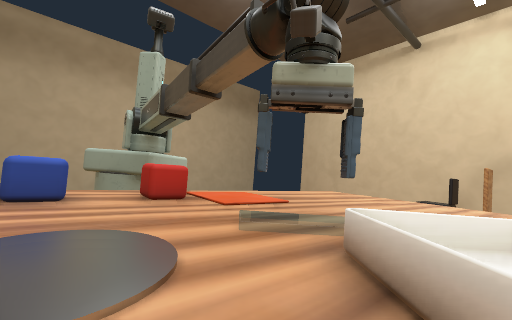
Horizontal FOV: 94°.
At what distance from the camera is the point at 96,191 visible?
370 mm

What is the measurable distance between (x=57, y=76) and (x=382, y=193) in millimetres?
7631

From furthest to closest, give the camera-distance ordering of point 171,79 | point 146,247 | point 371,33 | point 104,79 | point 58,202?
point 171,79 > point 104,79 > point 371,33 > point 58,202 > point 146,247

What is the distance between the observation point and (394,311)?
0.093 m

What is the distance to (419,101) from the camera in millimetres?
4735

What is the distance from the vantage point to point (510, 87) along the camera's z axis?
3773mm

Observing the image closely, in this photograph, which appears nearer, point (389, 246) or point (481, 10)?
point (389, 246)

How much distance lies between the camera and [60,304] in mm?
77

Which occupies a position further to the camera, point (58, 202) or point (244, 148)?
point (244, 148)

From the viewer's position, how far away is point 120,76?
6.119 meters

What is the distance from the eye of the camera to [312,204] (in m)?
0.409

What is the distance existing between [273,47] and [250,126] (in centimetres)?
850.1

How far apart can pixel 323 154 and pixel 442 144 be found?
2573 mm

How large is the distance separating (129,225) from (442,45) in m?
6.077

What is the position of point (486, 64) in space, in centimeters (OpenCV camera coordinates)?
(388.6, -161.0, 401.5)

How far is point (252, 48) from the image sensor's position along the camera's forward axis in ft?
1.219

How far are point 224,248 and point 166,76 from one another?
7578 mm

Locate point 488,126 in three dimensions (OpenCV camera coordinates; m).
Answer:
(3.838, -0.553, 3.931)

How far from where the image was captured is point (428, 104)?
4.613 metres

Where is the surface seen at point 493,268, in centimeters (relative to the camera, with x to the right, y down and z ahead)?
(6.3, 2.9, 6.3)

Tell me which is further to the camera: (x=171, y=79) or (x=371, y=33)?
(x=171, y=79)

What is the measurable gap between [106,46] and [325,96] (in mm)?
7333

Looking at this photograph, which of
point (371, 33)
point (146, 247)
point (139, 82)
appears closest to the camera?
point (146, 247)
